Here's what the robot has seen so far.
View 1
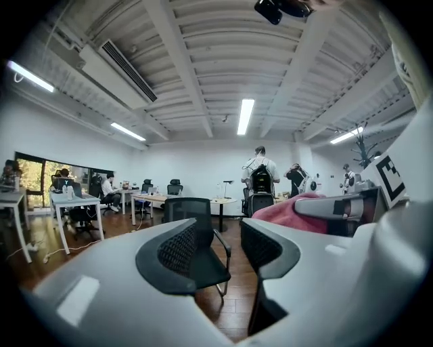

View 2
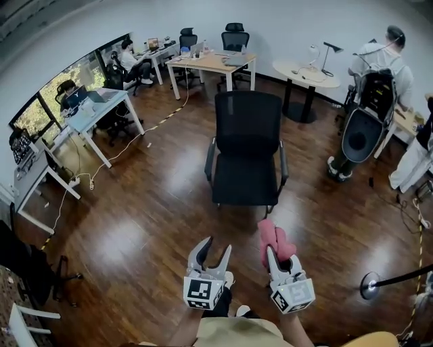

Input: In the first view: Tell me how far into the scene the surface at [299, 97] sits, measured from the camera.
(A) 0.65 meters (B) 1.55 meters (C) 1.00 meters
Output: (B)
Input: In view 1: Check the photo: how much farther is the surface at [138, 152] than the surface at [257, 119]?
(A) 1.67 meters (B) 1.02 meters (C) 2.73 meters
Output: (B)
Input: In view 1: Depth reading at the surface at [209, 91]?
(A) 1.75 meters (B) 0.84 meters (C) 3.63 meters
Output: (A)
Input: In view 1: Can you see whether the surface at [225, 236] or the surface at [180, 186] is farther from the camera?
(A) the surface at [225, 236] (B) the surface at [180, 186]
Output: (B)
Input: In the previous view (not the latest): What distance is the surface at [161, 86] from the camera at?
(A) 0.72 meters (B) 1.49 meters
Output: (B)
